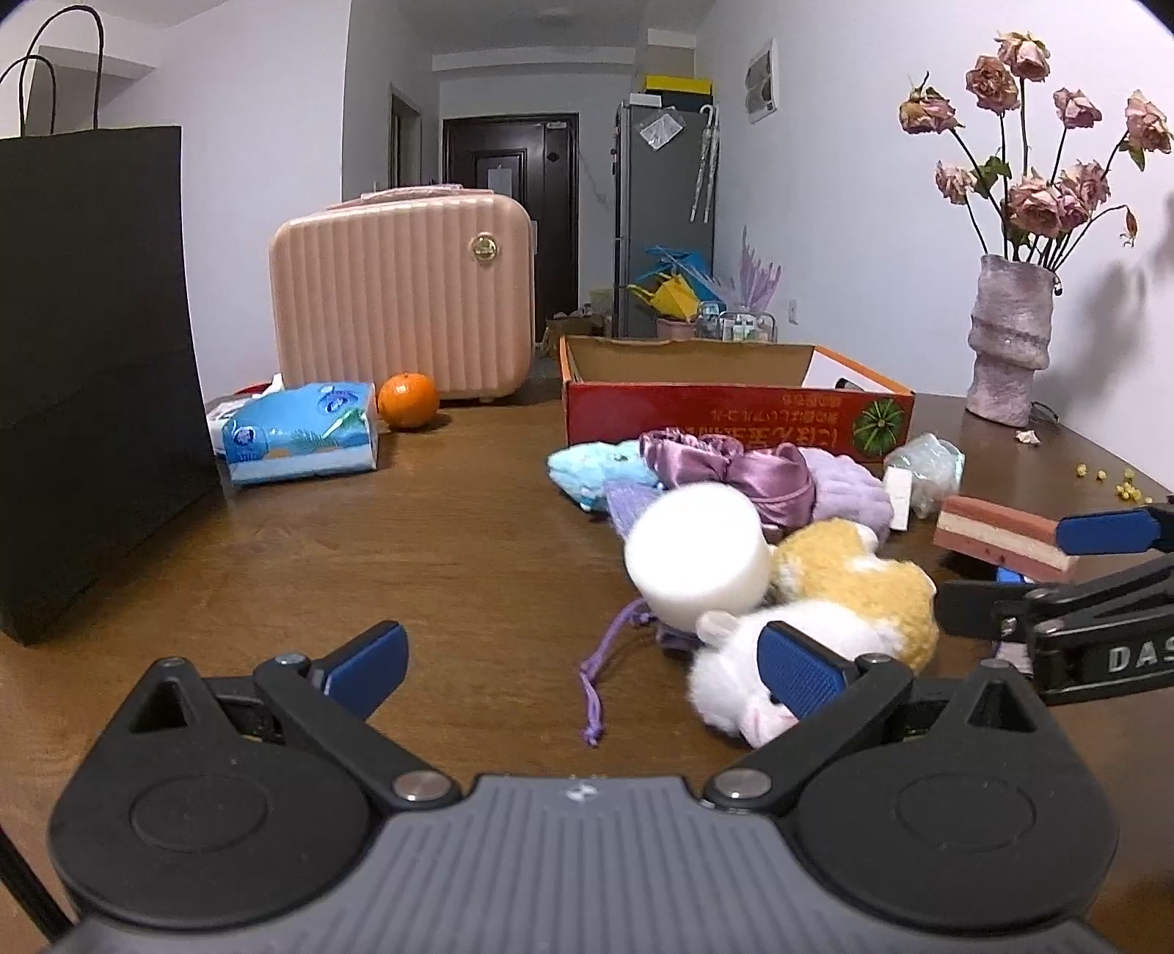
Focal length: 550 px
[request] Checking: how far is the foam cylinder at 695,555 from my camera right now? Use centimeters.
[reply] 21.3 cm
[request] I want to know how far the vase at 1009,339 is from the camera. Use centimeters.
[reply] 56.2 cm
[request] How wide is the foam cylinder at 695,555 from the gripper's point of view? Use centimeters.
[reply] 5.6 cm
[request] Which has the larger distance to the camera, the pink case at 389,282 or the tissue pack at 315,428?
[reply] the pink case
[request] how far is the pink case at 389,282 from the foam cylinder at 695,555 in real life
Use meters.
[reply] 0.473 m
